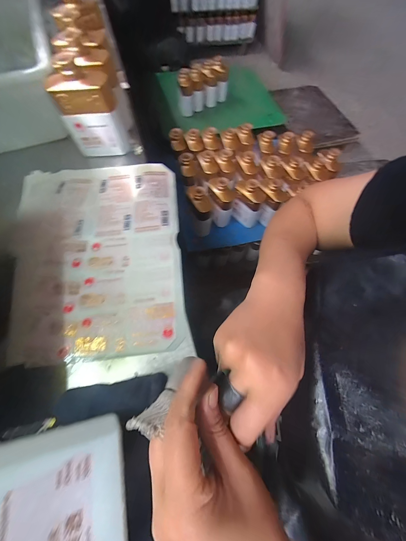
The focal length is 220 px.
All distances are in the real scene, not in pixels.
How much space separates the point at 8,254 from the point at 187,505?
18.25 inches

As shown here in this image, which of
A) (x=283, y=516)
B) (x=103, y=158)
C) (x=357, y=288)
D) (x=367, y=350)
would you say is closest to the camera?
(x=367, y=350)

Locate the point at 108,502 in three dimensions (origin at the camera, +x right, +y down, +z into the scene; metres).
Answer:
(-0.067, 0.165, 0.155)

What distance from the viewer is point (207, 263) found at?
35.07 inches

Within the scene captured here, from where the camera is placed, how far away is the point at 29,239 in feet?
1.352

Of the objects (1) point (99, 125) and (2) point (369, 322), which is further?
(1) point (99, 125)

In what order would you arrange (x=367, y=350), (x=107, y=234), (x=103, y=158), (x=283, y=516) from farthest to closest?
(x=103, y=158)
(x=107, y=234)
(x=283, y=516)
(x=367, y=350)

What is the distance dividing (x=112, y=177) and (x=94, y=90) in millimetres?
148

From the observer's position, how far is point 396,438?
15.2 centimetres

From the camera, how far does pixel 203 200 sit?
683mm

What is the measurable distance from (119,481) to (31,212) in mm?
476

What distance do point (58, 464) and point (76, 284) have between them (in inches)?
10.89

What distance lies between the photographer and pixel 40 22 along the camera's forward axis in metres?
0.449

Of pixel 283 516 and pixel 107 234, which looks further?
pixel 107 234

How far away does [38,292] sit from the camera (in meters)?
0.365

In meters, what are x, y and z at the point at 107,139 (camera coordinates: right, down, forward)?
(-0.205, -0.280, 0.468)

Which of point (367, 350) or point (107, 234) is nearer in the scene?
point (367, 350)

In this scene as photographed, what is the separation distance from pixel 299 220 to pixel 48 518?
33.2 cm

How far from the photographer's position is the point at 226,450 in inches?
5.52

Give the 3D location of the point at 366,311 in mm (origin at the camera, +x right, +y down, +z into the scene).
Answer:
(133, 34, 178)

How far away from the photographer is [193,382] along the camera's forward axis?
0.149 meters

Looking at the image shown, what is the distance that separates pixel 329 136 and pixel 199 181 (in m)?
1.107

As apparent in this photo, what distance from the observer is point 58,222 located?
432 millimetres
